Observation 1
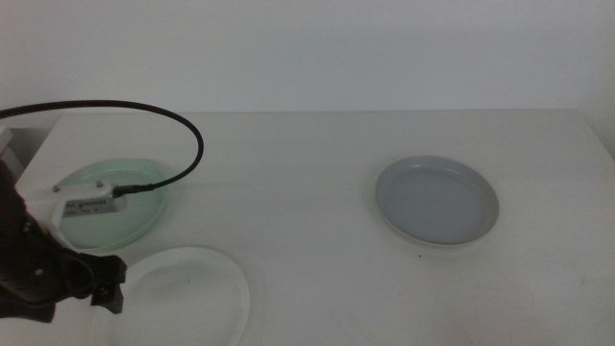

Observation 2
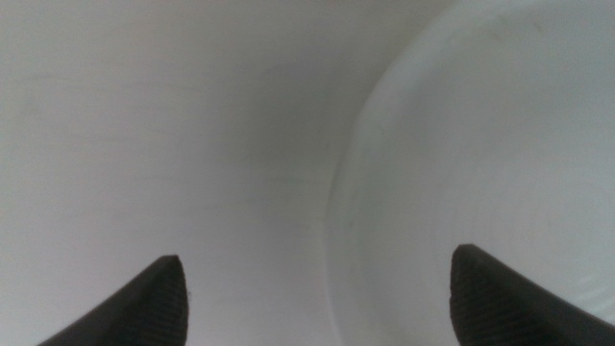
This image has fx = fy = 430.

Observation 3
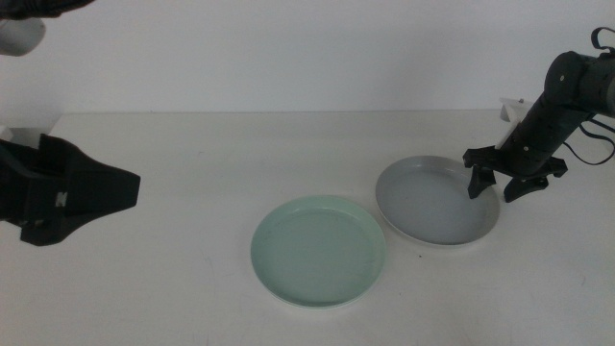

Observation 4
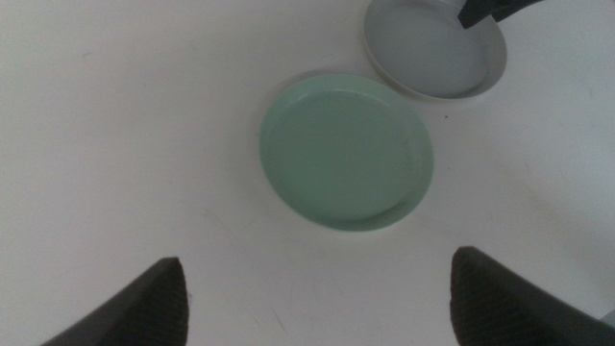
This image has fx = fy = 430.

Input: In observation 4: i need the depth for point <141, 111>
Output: Approximately 47.7 cm.
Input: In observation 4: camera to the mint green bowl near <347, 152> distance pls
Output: Approximately 46.3 cm.
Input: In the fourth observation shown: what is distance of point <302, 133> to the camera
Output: Approximately 46.5 cm.
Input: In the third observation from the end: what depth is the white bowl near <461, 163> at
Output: Approximately 15.4 cm.
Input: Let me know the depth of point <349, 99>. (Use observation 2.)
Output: Approximately 15.1 cm.
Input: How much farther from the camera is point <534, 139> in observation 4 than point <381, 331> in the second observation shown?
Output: 36.5 cm.
